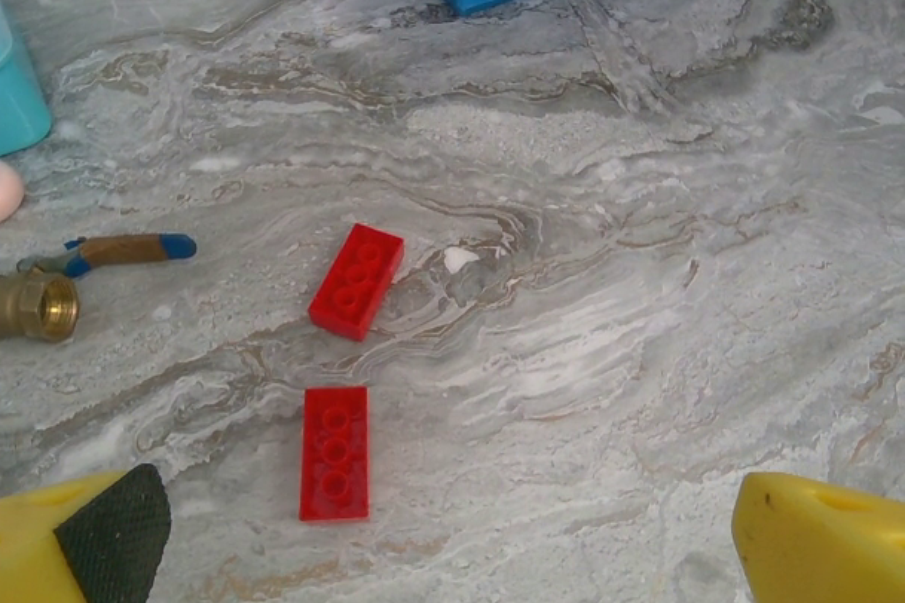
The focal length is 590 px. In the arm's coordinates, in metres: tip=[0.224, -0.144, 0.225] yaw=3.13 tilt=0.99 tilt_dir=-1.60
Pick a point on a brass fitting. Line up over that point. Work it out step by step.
Brass fitting: pixel (34, 306)
Where the gripper would land: (431, 594)
Offset right in the picture ≈ -0.211 m
Offset up in the picture ≈ 0.130 m
Picture right, in the arm's axes = (cos(yaw), sin(yaw)) = (cos(3.13), sin(3.13)) = (-1.000, 0.012)
Picture up, in the arm's axes = (-sin(yaw), cos(yaw)) = (-0.012, -1.000)
Move = offset right * picture right + offset up * picture up = -0.211 * (-1.000, 0.012) + 0.130 * (-0.012, -1.000) = (0.209, -0.133) m
Goal = tip + move = (0.224, -0.144) + (0.209, -0.133) = (0.433, -0.277) m
Length of the move = sqrt(0.209^2 + (-0.133)^2) = 0.248 m
Lined up already (within 0.02 m)? 0.248 >= 0.02, so no
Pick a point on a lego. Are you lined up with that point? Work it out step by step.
Lego: pixel (345, 306)
Where the gripper would land: (431, 594)
Offset right in the picture ≈ -0.050 m
Offset up in the picture ≈ 0.140 m
Picture right, in the arm's axes = (cos(yaw), sin(yaw)) = (cos(3.13), sin(3.13)) = (-1.000, 0.012)
Picture up, in the arm's axes = (-sin(yaw), cos(yaw)) = (-0.012, -1.000)
Move = offset right * picture right + offset up * picture up = -0.050 * (-1.000, 0.012) + 0.140 * (-0.012, -1.000) = (0.048, -0.141) m
Goal = tip + move = (0.224, -0.144) + (0.048, -0.141) = (0.272, -0.285) m
Length of the move = sqrt(0.048^2 + (-0.141)^2) = 0.149 m
Lined up (within 0.02 m)? 0.149 >= 0.02, so no
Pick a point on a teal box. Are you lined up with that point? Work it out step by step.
Teal box: pixel (2, 115)
Where the gripper would land: (431, 594)
Offset right in the picture ≈ -0.275 m
Offset up in the picture ≈ 0.263 m
Picture right, in the arm's axes = (cos(yaw), sin(yaw)) = (cos(3.13), sin(3.13)) = (-1.000, 0.012)
Picture up, in the arm's axes = (-sin(yaw), cos(yaw)) = (-0.012, -1.000)
Move = offset right * picture right + offset up * picture up = -0.275 * (-1.000, 0.012) + 0.263 * (-0.012, -1.000) = (0.272, -0.266) m
Goal = tip + move = (0.224, -0.144) + (0.272, -0.266) = (0.496, -0.410) m
Length of the move = sqrt(0.272^2 + (-0.266)^2) = 0.380 m
Lined up (within 0.02 m)? 0.380 >= 0.02, so no
